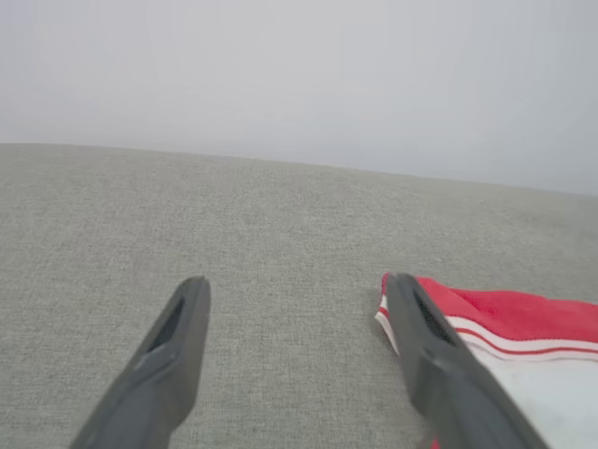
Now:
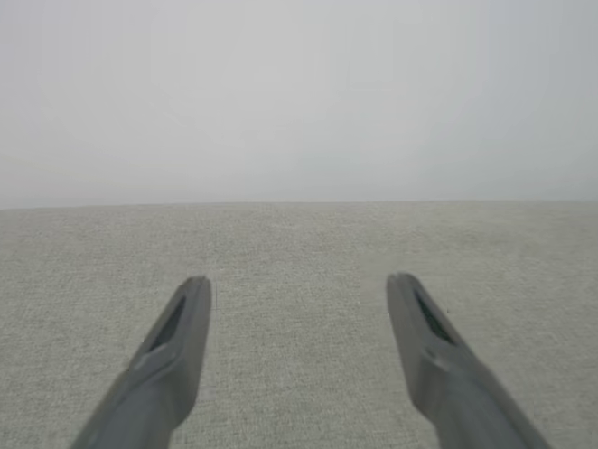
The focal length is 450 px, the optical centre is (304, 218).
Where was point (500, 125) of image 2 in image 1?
[559, 121]
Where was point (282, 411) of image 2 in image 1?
[377, 332]
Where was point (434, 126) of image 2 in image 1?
[496, 116]
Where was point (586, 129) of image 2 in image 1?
out of view
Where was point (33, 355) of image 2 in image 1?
[164, 266]
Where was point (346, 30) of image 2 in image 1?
[427, 14]
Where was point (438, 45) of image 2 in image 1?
[512, 37]
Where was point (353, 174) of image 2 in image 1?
[412, 153]
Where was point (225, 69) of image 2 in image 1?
[309, 39]
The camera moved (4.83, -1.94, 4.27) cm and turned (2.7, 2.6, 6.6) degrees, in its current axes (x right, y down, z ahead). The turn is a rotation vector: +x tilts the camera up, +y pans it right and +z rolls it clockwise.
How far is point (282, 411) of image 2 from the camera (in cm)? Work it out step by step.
Match in image 1: (377, 332)
Lens distortion: small
With the camera's turn undone = (377, 332) rotated by (-2.7, -2.6, -6.6) degrees = (371, 346)
Parallax in x = 371 - 282 = 89 px
Pixels from centre = 371 - 304 = 67 px
Depth = (focal length * move right - pixels from centre * move ahead) / parallax = (450 * 4.83 - 67 * 4.27) / 89 = (2173.5 - 286.09) / 89 = 1887.41 / 89 = 21.2 cm
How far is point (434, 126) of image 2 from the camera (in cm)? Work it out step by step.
Match in image 1: (496, 116)
Lens distortion: small
With the camera's turn undone = (496, 116) rotated by (-2.7, -2.6, -6.6) degrees = (459, 120)
Parallax in x = 459 - 434 = 25 px
Pixels from centre = 459 - 304 = 155 px
Depth = (focal length * move right - pixels from centre * move ahead) / parallax = (450 * 4.83 - 155 * 4.27) / 25 = (2173.5 - 661.85) / 25 = 1511.65 / 25 = 60.5 cm
